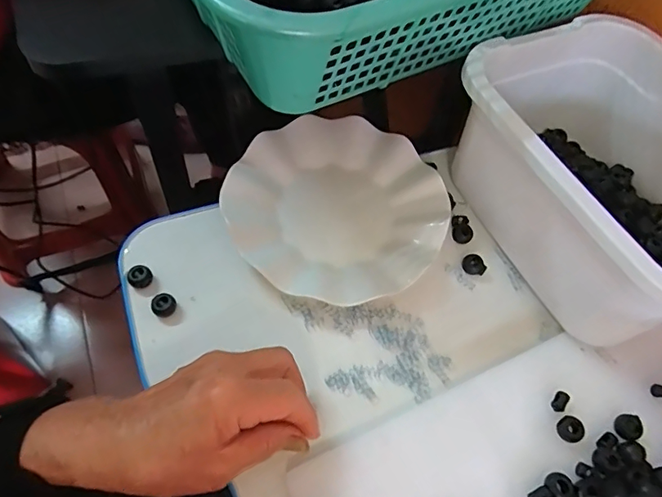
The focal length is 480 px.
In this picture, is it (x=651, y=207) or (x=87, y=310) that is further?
(x=87, y=310)

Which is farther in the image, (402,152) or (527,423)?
(402,152)

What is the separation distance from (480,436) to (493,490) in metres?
0.034

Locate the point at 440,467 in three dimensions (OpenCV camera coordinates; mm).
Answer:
(74, 148, 323)

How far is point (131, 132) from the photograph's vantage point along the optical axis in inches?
45.75

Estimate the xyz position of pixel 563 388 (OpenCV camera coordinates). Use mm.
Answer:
(172, 104, 353)

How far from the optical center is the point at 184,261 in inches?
14.98

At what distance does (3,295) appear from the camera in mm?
1014

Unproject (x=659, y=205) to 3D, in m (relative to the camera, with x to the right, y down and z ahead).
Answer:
(0.298, -0.039, 0.433)

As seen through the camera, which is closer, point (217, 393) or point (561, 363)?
point (217, 393)

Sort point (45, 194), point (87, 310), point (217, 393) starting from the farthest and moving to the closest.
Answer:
point (45, 194) → point (87, 310) → point (217, 393)

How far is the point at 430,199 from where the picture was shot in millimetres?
421

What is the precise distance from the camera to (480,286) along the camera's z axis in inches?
15.93

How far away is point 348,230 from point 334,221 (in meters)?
0.015

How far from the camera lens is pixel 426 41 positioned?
0.331m

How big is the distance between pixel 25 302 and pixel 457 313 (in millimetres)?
1001

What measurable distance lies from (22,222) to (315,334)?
1024 mm

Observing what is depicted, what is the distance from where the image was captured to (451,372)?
1.195ft

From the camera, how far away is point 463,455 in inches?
12.91

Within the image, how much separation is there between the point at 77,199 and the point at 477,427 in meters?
1.261

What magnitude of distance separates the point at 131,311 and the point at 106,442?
127 mm

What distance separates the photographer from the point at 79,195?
1284 mm

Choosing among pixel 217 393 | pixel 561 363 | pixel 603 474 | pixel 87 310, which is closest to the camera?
pixel 217 393
